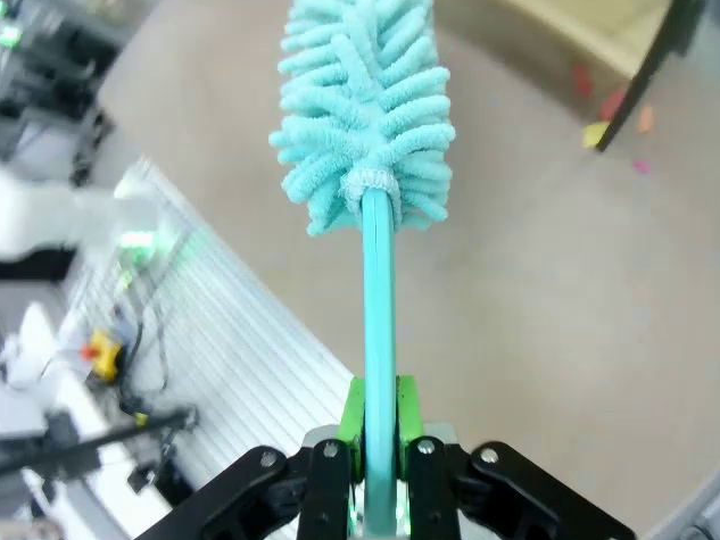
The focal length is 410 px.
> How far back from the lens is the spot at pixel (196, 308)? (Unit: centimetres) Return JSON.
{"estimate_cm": 72.9}
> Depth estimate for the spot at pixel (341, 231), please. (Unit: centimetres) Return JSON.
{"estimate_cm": 49.2}
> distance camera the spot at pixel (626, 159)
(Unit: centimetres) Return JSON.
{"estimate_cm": 38.8}
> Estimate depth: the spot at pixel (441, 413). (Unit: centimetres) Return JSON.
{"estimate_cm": 44.6}
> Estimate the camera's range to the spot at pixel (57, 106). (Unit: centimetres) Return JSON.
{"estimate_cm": 159.3}
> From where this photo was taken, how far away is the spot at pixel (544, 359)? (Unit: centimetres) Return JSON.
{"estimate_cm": 41.2}
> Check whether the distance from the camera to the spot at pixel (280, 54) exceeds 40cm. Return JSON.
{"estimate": true}
